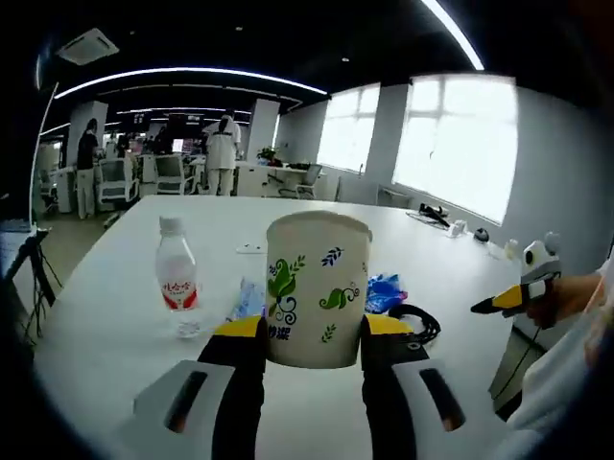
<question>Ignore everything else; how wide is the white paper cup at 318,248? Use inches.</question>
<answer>2.0</answer>
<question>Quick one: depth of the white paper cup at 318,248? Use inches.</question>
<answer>3.7</answer>
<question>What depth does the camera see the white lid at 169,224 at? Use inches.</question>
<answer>6.8</answer>
